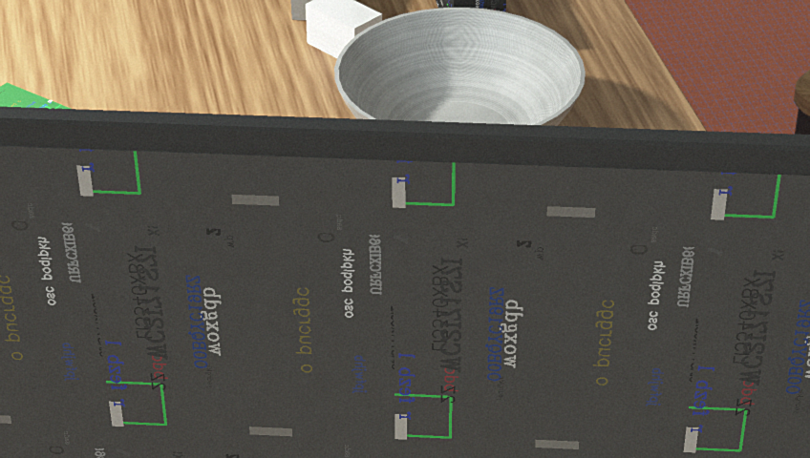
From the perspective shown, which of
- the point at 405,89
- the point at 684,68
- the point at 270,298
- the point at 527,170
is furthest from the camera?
the point at 684,68

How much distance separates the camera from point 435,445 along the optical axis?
1.949 ft

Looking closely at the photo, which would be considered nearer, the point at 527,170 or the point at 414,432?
the point at 527,170

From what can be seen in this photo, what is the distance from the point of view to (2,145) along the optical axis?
1.758 feet

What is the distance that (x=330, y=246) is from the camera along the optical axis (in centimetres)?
54.9

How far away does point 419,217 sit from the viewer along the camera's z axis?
21.25 inches

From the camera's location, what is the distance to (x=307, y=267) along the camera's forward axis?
0.55m

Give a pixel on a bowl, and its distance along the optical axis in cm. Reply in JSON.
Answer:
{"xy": [459, 69], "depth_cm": 133.3}

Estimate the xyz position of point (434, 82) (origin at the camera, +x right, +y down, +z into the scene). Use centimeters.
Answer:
(2.1, -10.6, 132.9)

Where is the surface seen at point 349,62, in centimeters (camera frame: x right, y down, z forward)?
(-3.9, -11.7, 128.5)

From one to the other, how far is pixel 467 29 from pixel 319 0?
123mm

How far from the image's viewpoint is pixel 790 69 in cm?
312.0

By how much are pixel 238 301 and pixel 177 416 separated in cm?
5.4

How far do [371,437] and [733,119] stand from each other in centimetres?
247.5

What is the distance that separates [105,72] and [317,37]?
160 millimetres

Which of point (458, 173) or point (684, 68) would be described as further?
point (684, 68)

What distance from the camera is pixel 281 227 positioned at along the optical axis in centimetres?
54.6

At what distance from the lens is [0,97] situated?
3.933 ft
